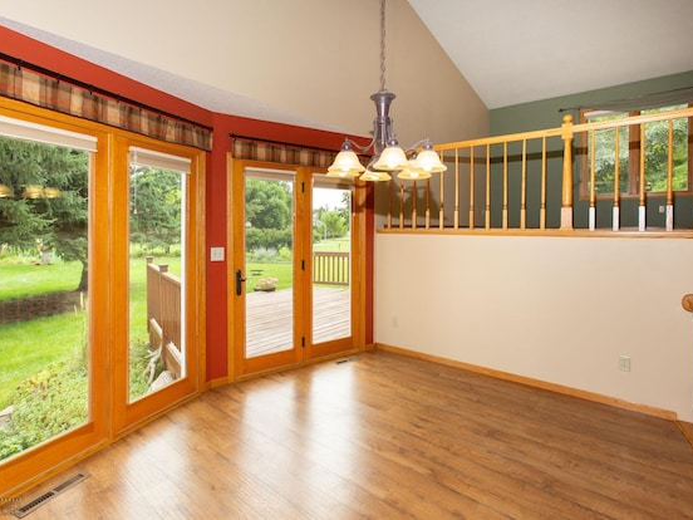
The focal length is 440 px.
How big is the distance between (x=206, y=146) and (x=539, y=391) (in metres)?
3.61

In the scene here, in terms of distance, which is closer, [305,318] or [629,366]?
[629,366]

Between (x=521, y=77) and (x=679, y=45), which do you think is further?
(x=521, y=77)

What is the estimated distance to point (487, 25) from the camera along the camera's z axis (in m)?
5.61

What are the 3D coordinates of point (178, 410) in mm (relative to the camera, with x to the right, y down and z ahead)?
(-1329, 1189, 3474)

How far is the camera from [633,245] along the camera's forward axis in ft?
11.5

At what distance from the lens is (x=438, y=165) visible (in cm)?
245

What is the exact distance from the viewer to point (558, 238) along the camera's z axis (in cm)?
389

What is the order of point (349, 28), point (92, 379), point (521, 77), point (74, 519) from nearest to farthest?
point (74, 519), point (92, 379), point (349, 28), point (521, 77)

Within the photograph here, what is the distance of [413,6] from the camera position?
555 cm

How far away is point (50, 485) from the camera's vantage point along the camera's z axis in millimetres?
2436

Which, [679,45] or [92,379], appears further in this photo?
[679,45]

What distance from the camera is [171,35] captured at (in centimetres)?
292

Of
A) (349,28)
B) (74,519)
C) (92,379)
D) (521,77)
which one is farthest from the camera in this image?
(521,77)

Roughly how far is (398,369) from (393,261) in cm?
127

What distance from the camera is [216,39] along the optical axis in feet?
10.5

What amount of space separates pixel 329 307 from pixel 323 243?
0.74 meters

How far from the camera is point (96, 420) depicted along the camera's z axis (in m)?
2.84

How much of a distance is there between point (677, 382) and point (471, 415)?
1.54m

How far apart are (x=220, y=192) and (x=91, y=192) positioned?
4.14 ft

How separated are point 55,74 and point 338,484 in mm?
2813

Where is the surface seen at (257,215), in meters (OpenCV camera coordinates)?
(-0.85, -0.43, 4.23)

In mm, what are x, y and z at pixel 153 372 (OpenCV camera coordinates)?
(-1492, 869, 3389)
